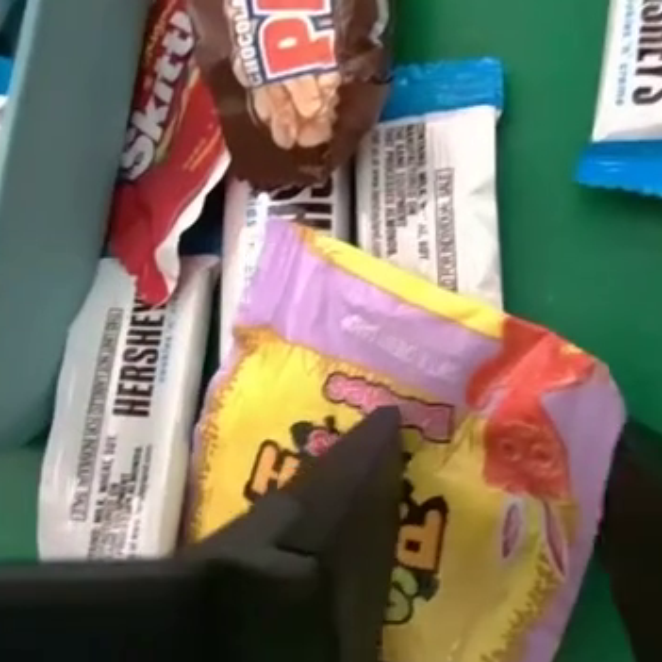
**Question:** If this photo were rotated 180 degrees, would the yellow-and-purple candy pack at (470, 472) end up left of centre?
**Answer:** yes

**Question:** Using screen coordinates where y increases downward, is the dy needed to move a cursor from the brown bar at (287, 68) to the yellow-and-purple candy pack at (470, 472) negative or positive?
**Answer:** positive

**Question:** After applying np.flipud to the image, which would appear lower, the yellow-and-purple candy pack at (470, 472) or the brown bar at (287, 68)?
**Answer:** the brown bar

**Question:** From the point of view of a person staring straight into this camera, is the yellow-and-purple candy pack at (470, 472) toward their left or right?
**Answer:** left

